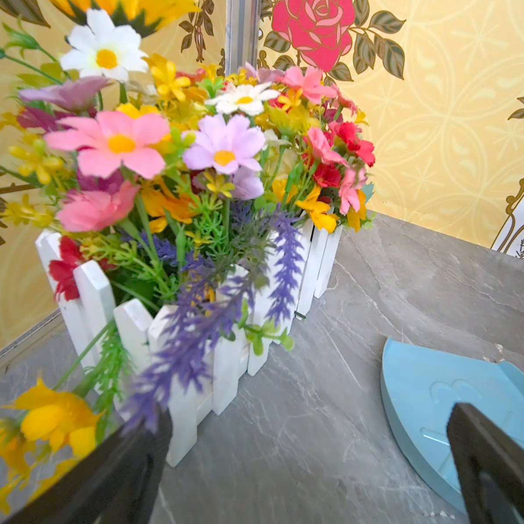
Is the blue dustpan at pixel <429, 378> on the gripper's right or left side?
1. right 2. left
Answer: 1
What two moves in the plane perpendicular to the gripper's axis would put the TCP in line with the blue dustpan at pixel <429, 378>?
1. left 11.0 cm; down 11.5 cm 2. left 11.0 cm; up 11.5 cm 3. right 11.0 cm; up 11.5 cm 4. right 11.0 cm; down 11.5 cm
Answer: 4
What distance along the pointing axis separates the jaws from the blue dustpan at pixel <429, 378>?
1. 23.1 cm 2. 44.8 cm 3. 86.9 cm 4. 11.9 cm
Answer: 4
